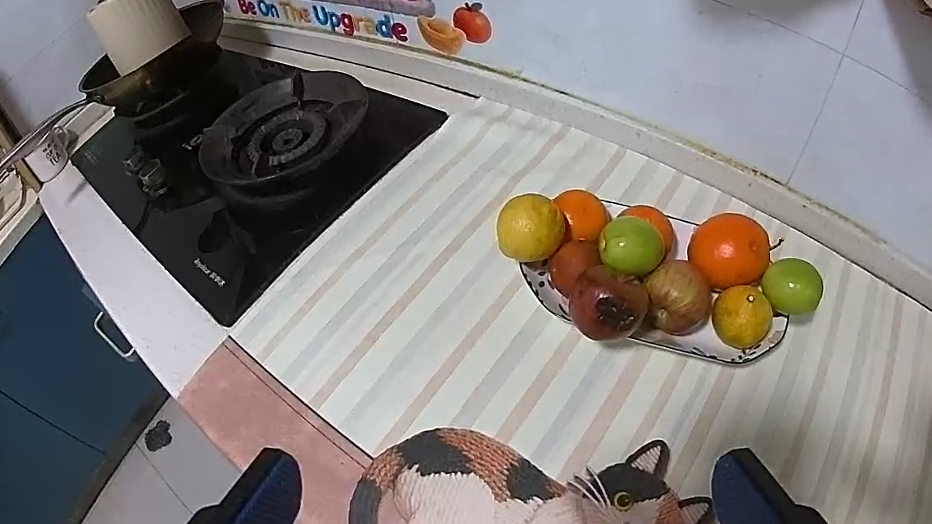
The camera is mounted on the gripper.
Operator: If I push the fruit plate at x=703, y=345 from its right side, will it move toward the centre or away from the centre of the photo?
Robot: toward the centre
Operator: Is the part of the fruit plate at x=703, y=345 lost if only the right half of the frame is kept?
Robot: no
